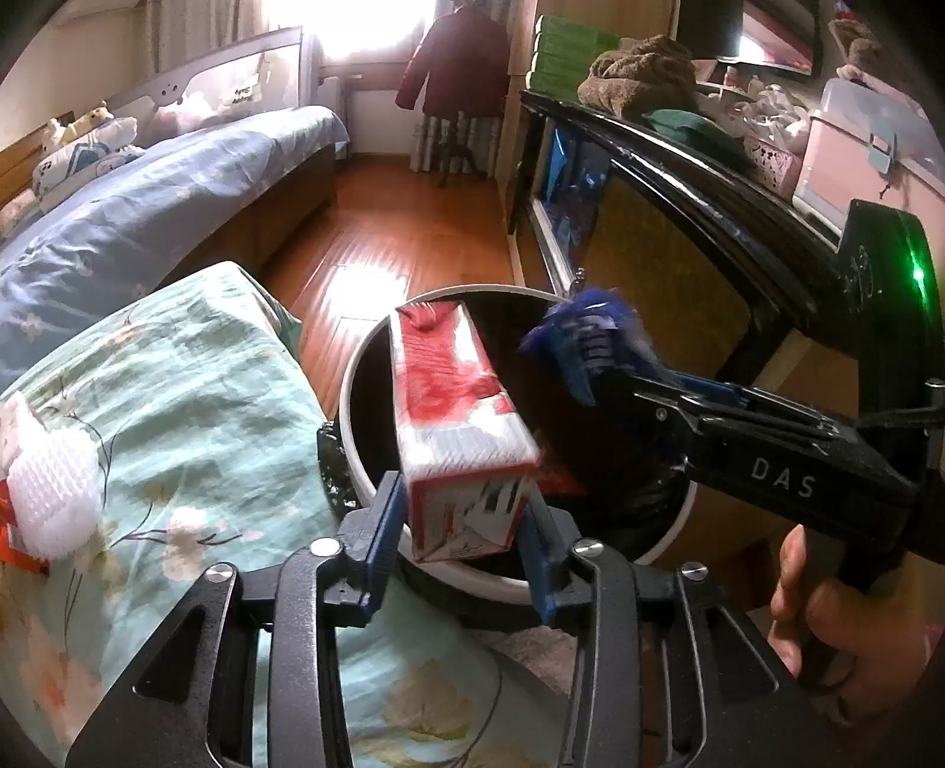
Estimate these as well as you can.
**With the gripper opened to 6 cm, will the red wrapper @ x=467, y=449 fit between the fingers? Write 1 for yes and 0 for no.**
1

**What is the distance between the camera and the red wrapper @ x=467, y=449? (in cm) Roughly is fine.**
9 cm.

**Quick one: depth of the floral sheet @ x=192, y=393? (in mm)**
198 mm.

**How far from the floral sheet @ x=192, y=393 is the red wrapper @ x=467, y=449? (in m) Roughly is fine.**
0.21 m.

